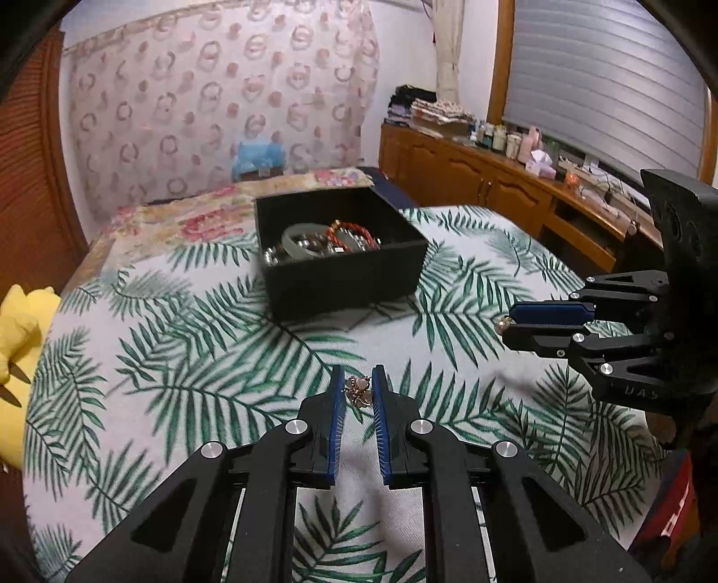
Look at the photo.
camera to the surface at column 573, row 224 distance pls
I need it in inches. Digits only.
35.4
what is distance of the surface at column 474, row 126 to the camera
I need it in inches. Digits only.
57.8
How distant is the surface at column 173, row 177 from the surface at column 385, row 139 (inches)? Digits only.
64.5
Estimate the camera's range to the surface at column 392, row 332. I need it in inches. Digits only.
8.4
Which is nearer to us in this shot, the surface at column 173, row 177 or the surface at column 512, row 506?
surface at column 512, row 506
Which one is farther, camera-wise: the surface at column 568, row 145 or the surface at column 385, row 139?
surface at column 385, row 139
